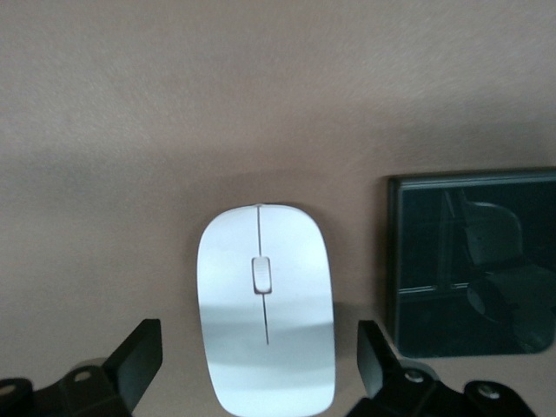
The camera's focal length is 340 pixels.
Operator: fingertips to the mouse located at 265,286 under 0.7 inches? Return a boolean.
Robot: false
